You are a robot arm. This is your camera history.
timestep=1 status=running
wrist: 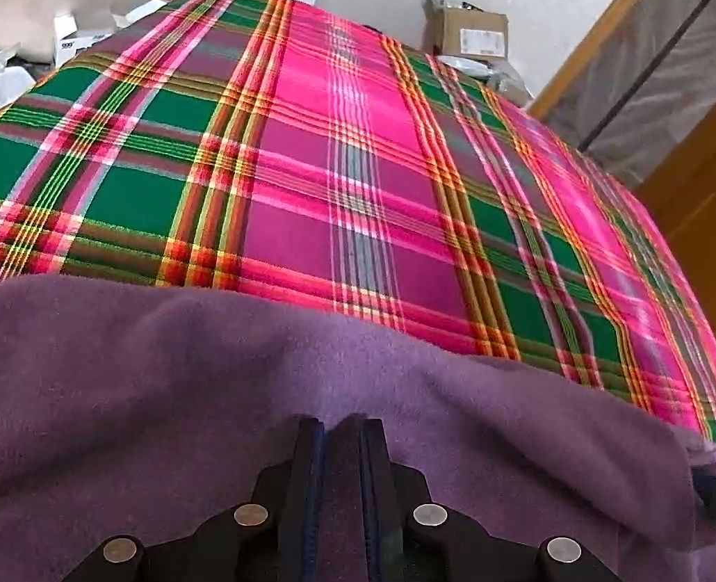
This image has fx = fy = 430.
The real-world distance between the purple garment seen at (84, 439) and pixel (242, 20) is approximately 39 cm.
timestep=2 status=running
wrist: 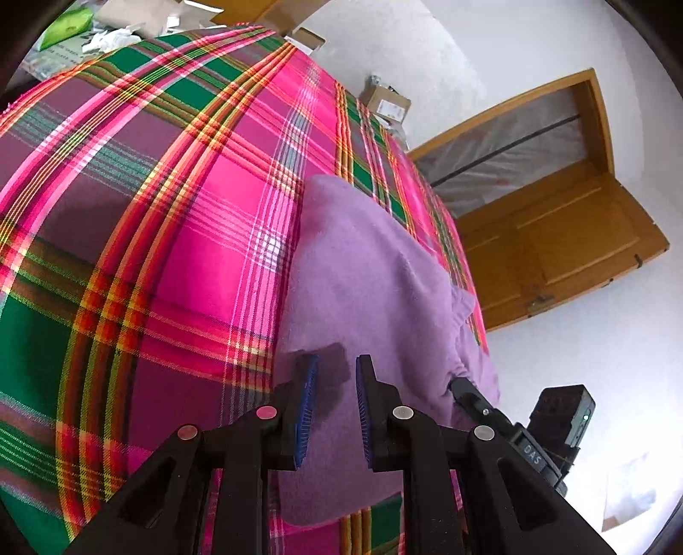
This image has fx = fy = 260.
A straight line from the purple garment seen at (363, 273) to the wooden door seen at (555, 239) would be 175 cm long.
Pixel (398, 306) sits 17 cm from the camera.
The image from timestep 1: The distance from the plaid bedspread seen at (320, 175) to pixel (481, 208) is 12 cm.
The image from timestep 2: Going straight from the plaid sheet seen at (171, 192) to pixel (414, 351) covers 18 cm.
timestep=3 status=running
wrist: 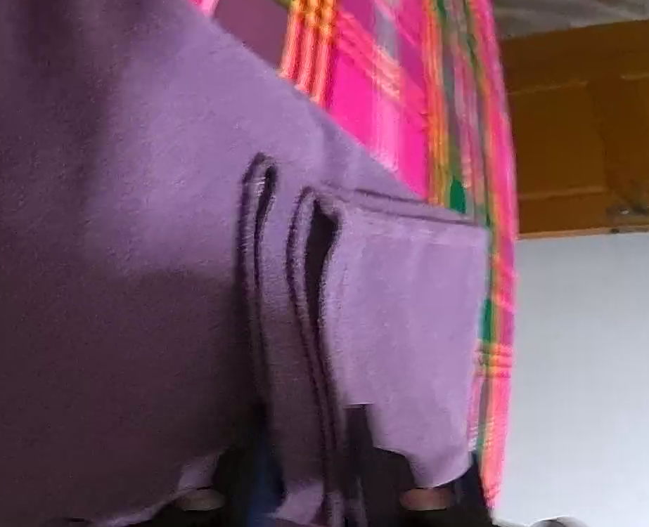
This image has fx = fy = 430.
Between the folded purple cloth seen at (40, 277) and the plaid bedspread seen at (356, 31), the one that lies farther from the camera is the plaid bedspread.
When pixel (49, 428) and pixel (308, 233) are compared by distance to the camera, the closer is pixel (49, 428).
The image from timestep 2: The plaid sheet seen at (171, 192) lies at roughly 10 cm from the camera.
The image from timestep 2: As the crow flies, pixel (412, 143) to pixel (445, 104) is 32 cm.
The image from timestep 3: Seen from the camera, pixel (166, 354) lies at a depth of 10 cm.
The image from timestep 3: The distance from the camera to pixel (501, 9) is 158 cm.
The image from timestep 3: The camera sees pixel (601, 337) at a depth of 124 cm.
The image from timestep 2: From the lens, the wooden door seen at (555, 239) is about 122 cm away.
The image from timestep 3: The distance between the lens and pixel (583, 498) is 107 cm.
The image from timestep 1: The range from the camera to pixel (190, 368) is 10 cm.
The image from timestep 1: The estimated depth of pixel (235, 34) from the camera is 30 cm.
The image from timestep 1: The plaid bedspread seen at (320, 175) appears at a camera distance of 22 cm.
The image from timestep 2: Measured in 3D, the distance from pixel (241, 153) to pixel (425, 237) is 32 cm.
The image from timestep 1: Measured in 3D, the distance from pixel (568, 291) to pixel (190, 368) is 26 cm.
